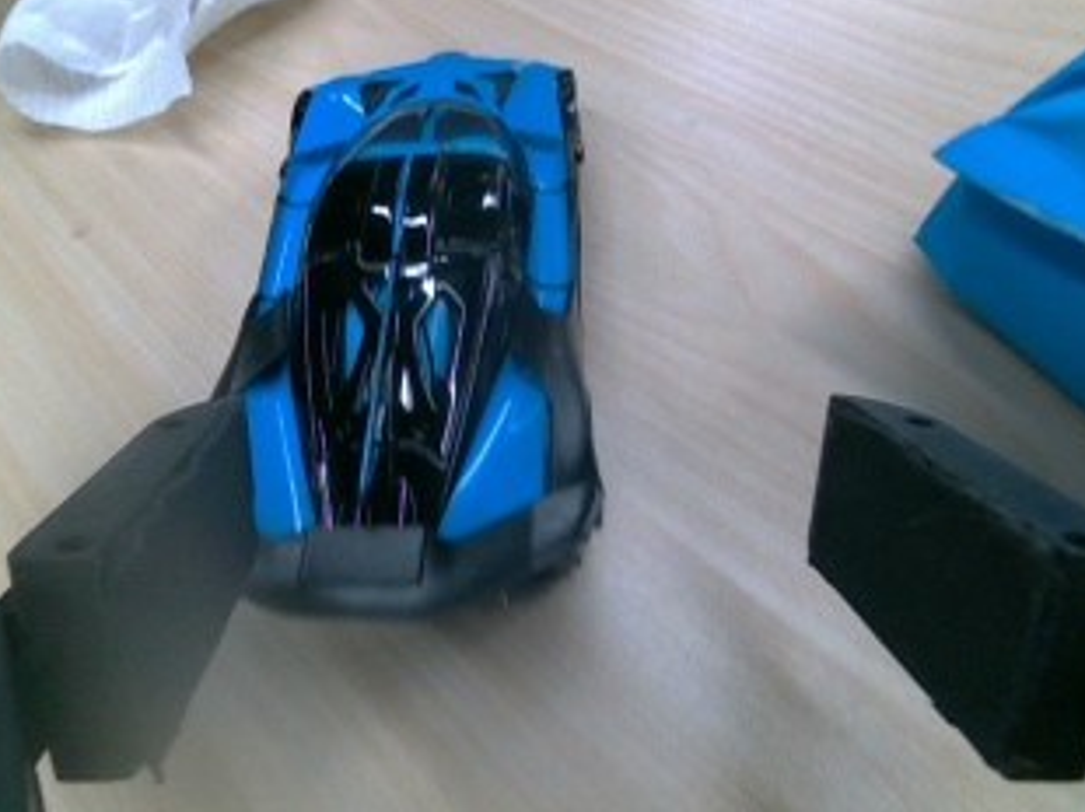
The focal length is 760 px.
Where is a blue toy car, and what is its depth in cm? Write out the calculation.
Location: (404, 365)
Edges: (236, 344), (579, 324)
Size in pixels = √((579 - 236)² + (344 - 324)²) = 344 px
True size ≈ 6.1 cm
Distance = focal length · true size / size in pixels = 760 · 6.1 / 344 = 13.5 cm
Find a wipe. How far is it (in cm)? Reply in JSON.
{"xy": [99, 33], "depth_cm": 21.7}
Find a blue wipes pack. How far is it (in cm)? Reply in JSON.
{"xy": [1065, 239], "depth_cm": 11.8}
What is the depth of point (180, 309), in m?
0.180
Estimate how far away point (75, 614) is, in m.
0.061
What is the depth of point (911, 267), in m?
0.158
